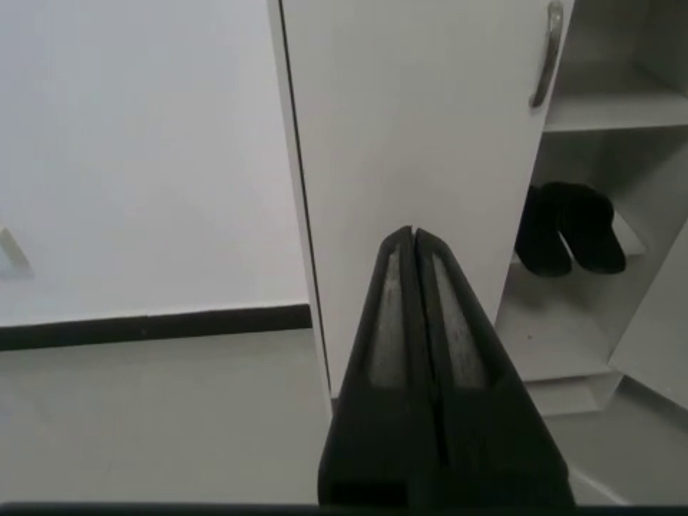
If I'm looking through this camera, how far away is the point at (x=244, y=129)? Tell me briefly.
The distance between the lens and the point at (x=244, y=129) is 0.821 m.
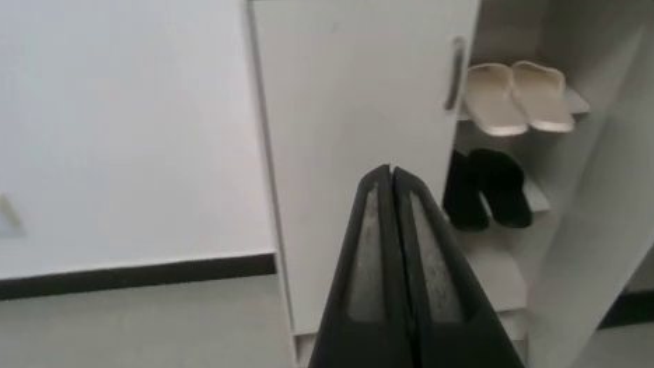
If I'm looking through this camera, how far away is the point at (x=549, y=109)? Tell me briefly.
The distance between the lens and the point at (x=549, y=109) is 0.722 m.
